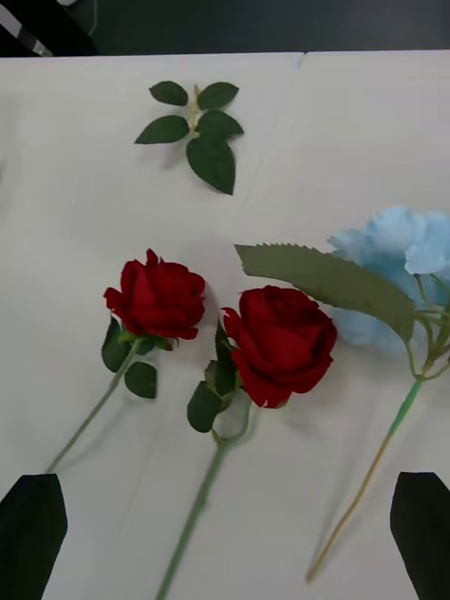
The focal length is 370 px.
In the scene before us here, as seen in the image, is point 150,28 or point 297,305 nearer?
point 297,305

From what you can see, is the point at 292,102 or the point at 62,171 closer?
the point at 292,102

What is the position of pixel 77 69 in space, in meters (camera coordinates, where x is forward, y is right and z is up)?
(0.530, -0.213, 0.333)

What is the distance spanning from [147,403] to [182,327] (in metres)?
0.101

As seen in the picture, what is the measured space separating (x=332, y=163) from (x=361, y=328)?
0.148 m

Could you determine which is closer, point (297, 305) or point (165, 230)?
point (297, 305)

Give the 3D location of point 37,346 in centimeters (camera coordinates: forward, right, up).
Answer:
(47.1, -23.9, -6.0)

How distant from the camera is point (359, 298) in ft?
0.675

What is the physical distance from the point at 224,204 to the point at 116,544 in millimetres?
354

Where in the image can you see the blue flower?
[401,255]

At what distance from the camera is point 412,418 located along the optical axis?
264mm

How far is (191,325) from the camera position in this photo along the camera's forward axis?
1.134 ft

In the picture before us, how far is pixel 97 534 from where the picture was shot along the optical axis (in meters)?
0.378

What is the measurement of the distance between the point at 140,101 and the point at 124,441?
0.397 m

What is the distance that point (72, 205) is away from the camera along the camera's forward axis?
0.483 metres

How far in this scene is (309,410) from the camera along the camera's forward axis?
0.980 feet

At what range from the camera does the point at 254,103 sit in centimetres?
37.3

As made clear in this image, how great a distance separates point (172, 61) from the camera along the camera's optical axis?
0.439 meters
